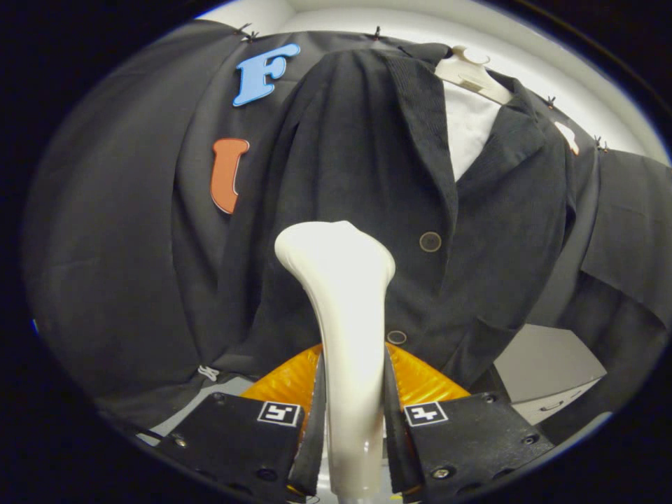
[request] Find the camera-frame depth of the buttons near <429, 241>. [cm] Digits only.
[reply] 19.7
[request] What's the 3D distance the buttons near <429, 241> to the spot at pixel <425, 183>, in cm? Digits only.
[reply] 6.2
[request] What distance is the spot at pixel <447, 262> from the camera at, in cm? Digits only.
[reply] 20.2
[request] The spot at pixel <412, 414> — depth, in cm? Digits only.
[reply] 5.7
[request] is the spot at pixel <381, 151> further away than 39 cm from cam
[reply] no
